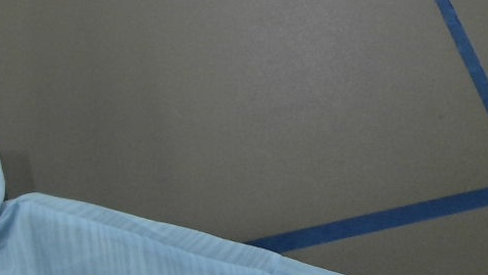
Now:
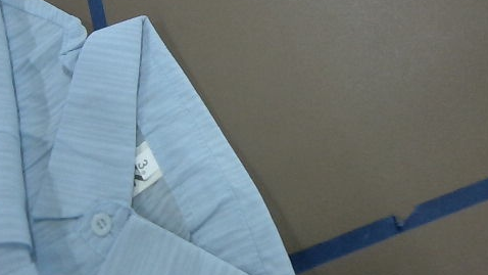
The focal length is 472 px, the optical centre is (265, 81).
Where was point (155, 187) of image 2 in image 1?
out of view
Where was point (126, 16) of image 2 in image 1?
out of view
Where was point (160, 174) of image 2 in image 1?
out of view
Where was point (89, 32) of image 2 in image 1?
out of view
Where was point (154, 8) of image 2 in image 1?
out of view
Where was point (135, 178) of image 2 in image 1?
out of view
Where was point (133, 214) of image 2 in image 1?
out of view
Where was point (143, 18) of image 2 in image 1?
out of view
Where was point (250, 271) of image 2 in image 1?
out of view
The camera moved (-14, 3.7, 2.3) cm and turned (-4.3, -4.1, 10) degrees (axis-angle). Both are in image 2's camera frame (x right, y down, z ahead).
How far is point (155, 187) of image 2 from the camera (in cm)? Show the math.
Same point in image 1: out of view, so can't triangulate
Estimated depth: about 26.8 cm
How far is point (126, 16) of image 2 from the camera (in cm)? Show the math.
Same point in image 1: out of view, so can't triangulate
Estimated depth: about 32.1 cm
